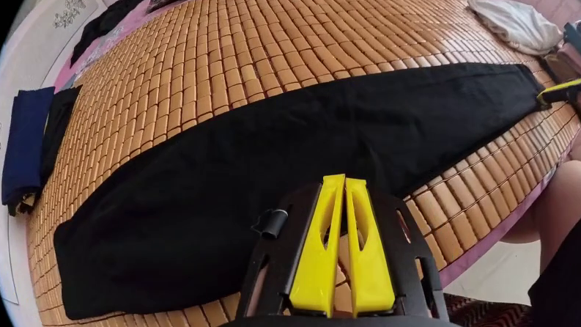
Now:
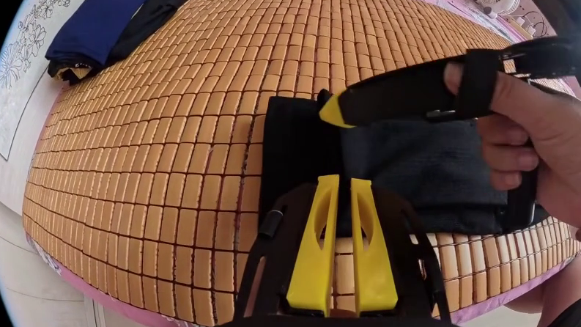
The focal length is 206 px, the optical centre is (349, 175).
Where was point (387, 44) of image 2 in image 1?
[242, 35]
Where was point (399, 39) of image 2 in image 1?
[257, 23]
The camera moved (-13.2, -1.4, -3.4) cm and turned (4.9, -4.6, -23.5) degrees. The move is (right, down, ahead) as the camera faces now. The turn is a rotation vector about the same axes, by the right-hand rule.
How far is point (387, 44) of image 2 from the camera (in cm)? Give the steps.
Same point in image 1: (242, 35)
Lens distortion: too large to triangulate
Estimated depth ≈ 35.6 cm
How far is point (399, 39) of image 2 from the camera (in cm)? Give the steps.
Same point in image 1: (257, 23)
Lens distortion: too large to triangulate
Estimated depth ≈ 37.5 cm
